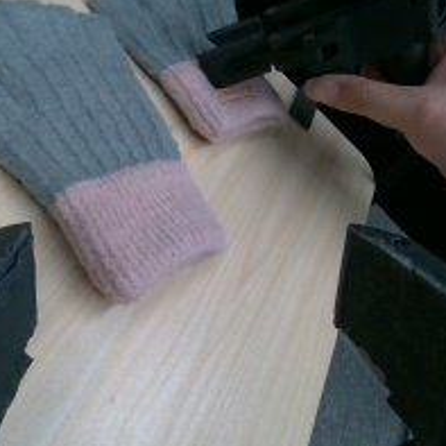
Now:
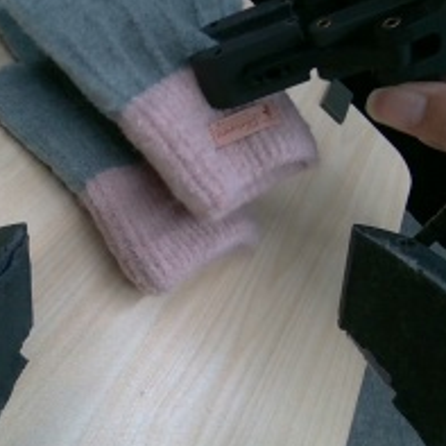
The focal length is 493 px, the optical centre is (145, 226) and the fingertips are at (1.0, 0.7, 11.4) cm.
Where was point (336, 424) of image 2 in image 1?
[299, 423]
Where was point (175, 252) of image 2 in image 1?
[142, 262]
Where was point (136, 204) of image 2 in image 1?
[105, 217]
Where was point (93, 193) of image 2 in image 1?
[62, 206]
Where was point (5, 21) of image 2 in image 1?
out of view
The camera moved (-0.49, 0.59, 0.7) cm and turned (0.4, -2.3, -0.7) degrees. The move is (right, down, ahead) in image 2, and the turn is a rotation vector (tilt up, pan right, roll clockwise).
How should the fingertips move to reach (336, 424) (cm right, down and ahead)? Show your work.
In image 1: (299, 423)
Lens distortion: small
Corrected for the turn = (299, 423) rotated by (-0.4, 2.3, 0.7) degrees = (319, 432)
Shift in x = 319 − 336 = -17 px
Pixels from centre = 319 − 145 = 174 px
Depth = (focal length × move right − pixels from centre × move ahead) / shift = (493 × (-0.49) − 174 × 0.7) / (-17) = (-241.57 − 121.8) / (-17) = -363.37 / (-17) = 21.4 cm
Right of the camera ≈ 8.4 cm
Down from the camera ≈ 8.7 cm
From the fingertips = (right, down, depth) − fingertips = (8.4, 8.7, 21.4) − (1.0, 0.7, 11.4) = (7.4, 8.0, 10.0) cm
Between the fingers? no
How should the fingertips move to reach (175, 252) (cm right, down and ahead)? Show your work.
In image 1: (142, 262)
Lens distortion: small
Corrected for the turn = (142, 262) rotated by (-0.4, 2.3, 0.7) degrees = (161, 266)
Shift in x = 161 − 175 = -14 px
Pixels from centre = 161 − 145 = 16 px
Depth = (focal length × move right − pixels from centre × move ahead) / shift = (493 × (-0.49) − 16 × 0.7) / (-14) = (-241.57 − 11.2) / (-14) = -252.77 / (-14) = 18.1 cm
Right of the camera = (x − centre x) × depth / focal length = (175 − 145) × 18.1 / 493 = 1.1 cm
Down from the camera = (y − centre y) × depth / focal length = (252 − 226) × 18.1 / 493 = 1.0 cm
From the fingertips = (right, down, depth) − fingertips = (1.1, 1.0, 18.1) − (1.0, 0.7, 11.4) = (0.1, 0.3, 6.7) cm
Between the fingers? no
